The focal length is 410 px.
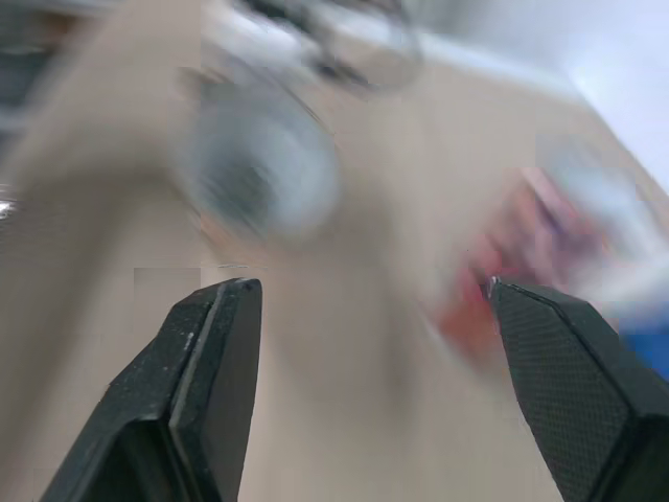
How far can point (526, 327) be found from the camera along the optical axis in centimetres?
8.6

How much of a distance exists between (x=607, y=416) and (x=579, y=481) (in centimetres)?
1.5

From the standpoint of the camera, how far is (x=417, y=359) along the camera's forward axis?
29.2 cm

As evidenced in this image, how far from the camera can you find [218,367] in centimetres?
6.4

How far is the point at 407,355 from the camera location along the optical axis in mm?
293

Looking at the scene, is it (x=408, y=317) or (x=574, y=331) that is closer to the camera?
(x=574, y=331)

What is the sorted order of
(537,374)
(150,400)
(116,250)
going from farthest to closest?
(116,250), (537,374), (150,400)

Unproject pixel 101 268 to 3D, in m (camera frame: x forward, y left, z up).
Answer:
(0.259, 0.150, -0.010)

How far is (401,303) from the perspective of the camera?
0.321 m

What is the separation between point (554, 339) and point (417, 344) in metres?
0.233

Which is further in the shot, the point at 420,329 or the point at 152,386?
the point at 420,329

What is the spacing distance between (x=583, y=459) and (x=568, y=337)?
0.78 inches

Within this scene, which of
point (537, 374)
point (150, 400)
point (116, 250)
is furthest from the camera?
point (116, 250)

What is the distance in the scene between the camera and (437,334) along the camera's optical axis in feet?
1.029

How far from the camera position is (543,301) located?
81 millimetres

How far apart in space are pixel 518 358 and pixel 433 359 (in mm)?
215

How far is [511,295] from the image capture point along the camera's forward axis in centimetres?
9.4

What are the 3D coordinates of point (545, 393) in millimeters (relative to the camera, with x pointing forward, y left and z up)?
(78, -40, -27)

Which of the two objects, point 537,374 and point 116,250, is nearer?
point 537,374

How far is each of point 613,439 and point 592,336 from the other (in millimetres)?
16

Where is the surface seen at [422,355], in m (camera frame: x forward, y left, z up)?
(0.297, -0.063, -0.075)

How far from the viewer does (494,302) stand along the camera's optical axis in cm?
10.5

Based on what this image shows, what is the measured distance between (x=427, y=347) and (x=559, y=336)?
9.33 inches
